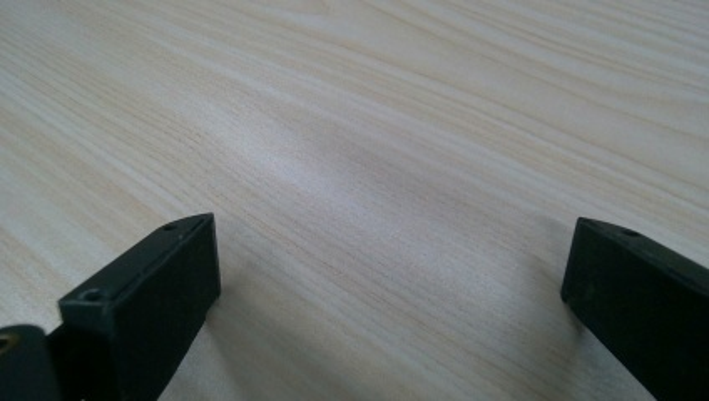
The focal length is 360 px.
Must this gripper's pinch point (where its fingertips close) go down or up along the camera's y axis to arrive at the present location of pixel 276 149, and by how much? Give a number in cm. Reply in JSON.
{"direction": "up", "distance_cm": 2.4}

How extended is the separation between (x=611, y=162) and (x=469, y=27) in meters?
0.075

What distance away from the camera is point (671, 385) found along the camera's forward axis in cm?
6.1

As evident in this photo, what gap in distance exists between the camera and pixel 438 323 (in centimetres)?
9.9

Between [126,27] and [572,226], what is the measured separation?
18.6 centimetres

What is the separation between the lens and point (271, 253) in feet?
0.356

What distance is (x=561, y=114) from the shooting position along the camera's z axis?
0.128 metres

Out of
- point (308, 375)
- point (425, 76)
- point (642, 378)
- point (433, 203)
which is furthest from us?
point (425, 76)

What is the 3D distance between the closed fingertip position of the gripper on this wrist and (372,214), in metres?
0.004

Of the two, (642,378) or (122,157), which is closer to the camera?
(642,378)

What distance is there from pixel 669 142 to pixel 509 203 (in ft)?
0.204

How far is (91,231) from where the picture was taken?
112mm

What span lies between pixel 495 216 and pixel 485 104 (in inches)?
1.72

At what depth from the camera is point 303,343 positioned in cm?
9.7

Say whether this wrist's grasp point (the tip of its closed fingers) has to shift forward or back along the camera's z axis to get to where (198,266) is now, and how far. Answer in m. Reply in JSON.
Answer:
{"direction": "back", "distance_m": 0.038}

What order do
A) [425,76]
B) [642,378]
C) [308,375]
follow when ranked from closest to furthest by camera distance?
[642,378] < [308,375] < [425,76]

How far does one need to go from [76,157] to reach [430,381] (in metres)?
0.134

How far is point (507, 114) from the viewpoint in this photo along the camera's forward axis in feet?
0.421

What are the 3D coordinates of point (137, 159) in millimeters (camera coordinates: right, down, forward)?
(-74, -14, 123)

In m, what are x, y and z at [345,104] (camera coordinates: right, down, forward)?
(-0.003, -0.035, 0.131)

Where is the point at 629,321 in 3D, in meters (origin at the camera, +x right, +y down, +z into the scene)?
(0.052, 0.023, 0.068)

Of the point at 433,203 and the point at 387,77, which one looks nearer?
the point at 433,203

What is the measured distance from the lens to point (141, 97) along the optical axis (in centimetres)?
13.5

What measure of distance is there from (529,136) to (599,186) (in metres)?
0.027

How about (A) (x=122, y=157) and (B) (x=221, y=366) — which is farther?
(A) (x=122, y=157)

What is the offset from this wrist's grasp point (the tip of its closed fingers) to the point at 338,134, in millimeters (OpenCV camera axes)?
(-14, -29, 13)

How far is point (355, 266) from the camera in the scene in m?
0.106
